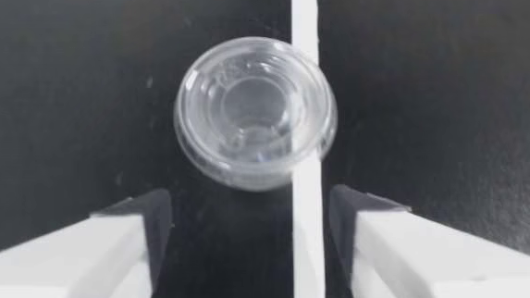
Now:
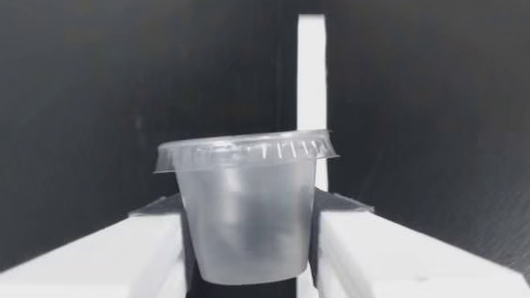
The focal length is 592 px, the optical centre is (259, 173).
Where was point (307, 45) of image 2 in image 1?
[300, 17]
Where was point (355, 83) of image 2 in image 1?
[344, 50]
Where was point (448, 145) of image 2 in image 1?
[427, 105]
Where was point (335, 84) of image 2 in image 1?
[325, 51]
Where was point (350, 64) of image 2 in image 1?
[339, 33]
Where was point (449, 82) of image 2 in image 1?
[428, 49]
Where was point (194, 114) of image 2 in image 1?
hidden
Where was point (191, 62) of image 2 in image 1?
[195, 33]
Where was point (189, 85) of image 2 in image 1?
[193, 54]
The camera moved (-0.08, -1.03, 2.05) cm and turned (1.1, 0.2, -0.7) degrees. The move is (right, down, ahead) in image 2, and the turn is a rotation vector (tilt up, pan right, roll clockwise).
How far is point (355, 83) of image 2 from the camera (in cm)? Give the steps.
Match in image 1: (344, 50)
Lens distortion: small
Without the rotation = (344, 50) rotated by (-1.1, -0.2, 0.7) degrees = (343, 63)
Shift in y = 63 - 83 = -20 px
Pixels from centre = 63 - 173 = -110 px
Depth = (focal length × move down - pixels from centre × move ahead) / shift = (592 × (-1.03) - (-110) × 2.05) / (-20) = (-609.76 - (-225.5)) / (-20) = -384.26 / (-20) = 19.2 cm
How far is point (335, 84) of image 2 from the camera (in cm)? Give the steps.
Match in image 1: (325, 51)
Lens distortion: small
Without the rotation = (325, 51) rotated by (-1.1, -0.2, 0.7) degrees = (324, 64)
Shift in y = 64 - 84 = -20 px
Pixels from centre = 64 - 173 = -109 px
Depth = (focal length × move down - pixels from centre × move ahead) / shift = (592 × (-1.03) - (-109) × 2.05) / (-20) = (-609.76 - (-223.45)) / (-20) = -386.31 / (-20) = 19.3 cm
